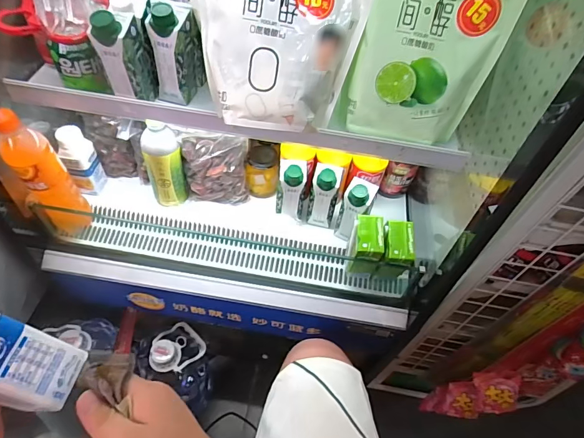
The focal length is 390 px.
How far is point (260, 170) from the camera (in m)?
0.748
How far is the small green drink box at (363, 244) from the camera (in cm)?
64.5
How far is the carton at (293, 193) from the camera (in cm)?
71.2
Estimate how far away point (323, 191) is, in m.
0.690
